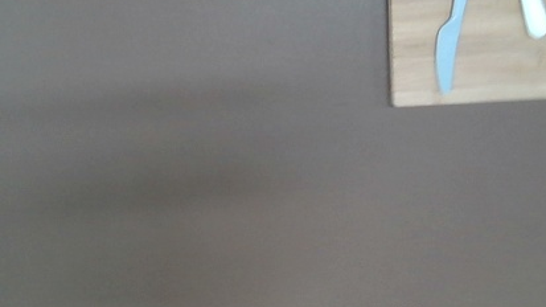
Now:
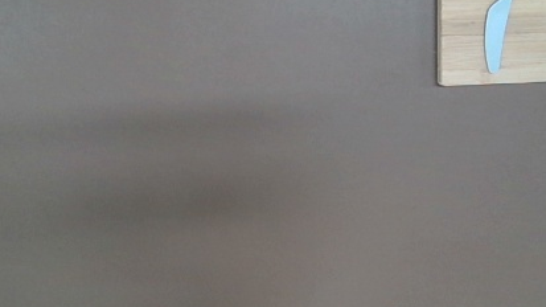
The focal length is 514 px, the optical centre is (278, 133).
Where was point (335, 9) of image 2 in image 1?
[286, 32]
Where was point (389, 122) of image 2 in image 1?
[343, 143]
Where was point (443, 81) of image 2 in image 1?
[396, 102]
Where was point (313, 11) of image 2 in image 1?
[265, 33]
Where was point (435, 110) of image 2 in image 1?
[389, 130]
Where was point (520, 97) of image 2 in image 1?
[472, 116]
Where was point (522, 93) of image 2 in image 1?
[474, 112]
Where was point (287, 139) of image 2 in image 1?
[242, 162]
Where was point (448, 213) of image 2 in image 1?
[404, 231]
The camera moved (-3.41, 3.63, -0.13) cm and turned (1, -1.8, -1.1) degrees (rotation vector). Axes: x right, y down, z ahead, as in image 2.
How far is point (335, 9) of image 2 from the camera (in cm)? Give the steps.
Same point in image 1: (286, 32)
Lens distortion: small
Corrected for the turn = (286, 32) rotated by (-1, 1.8, 1.1) degrees = (304, 42)
Shift in y = 42 - 9 = 33 px
Pixels from centre = 42 - 133 = -91 px
Depth = (focal length * move down - pixels from centre * move ahead) / shift = (514 * 3.63 - (-91) * (-0.13)) / 33 = (1865.82 - 11.83) / 33 = 1853.99 / 33 = 56.2 cm
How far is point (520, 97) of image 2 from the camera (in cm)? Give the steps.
Same point in image 1: (472, 116)
Lens distortion: small
Corrected for the turn = (472, 116) rotated by (-1, 1.8, 1.1) degrees = (491, 129)
Shift in y = 129 - 97 = 32 px
Pixels from centre = 129 - 133 = -4 px
Depth = (focal length * move down - pixels from centre * move ahead) / shift = (514 * 3.63 - (-4) * (-0.13)) / 32 = (1865.82 - 0.52) / 32 = 1865.3 / 32 = 58.3 cm
